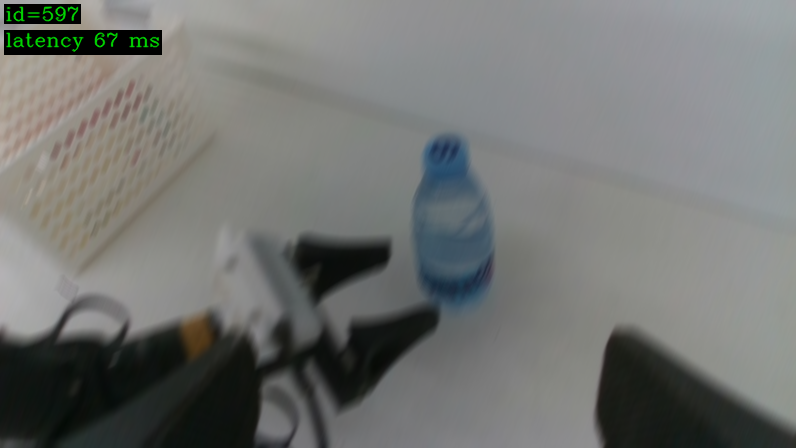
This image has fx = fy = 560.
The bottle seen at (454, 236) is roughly 0.059 metres across.
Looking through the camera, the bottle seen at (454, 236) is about 0.405 metres away.
